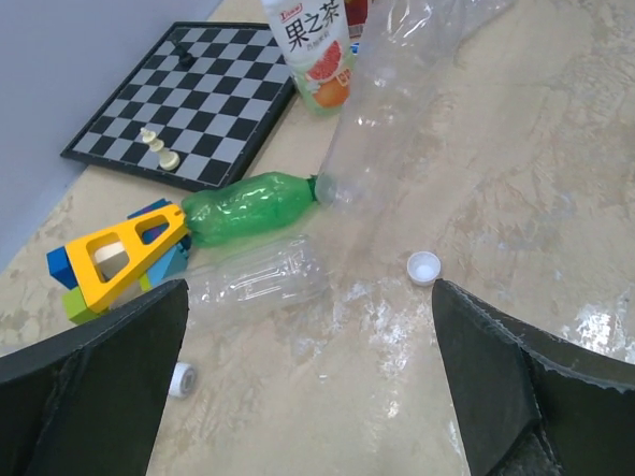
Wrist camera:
> Is it accurate to tell a viewer of this photo that the green bottle at (258,204) sits on the left side of the small white cap at (423,267)?
Yes.
> So that the arms' paths don't cross, which object should the right-hand arm in the image handle, the small white cap at (423,267) or the green bottle at (258,204)?
The small white cap.
